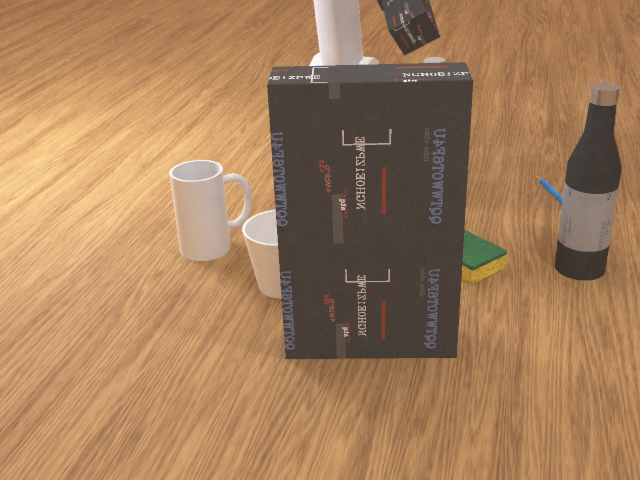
(1) hey which is further back, the box located at x=370, y=206 or the bottle located at x=590, y=191
Solution: Looks like the bottle.
(2) Which sits further from the lens, pixel x=294, y=286 or the mug located at x=204, y=208?
Solution: I think the mug located at x=204, y=208.
(3) Measure how far pixel x=387, y=142 and the box located at x=370, y=206 are from each other.
Solution: I get 66 millimetres.
(4) What's the distance from my viewpoint to pixel x=293, y=242?
Solution: Somewhere near 784 millimetres.
(5) So how far away from us is pixel x=387, y=142 in this picture?
Solution: Approximately 730 millimetres.
(6) Depth reading at pixel x=206, y=189?
Solution: It's 995 millimetres away.
(7) Give me the depth of pixel x=241, y=144.
Solution: It's 1384 millimetres away.
(8) Next, the distance between the mug located at x=204, y=208 and the bottle located at x=590, y=191.
Solution: I'd say 459 millimetres.
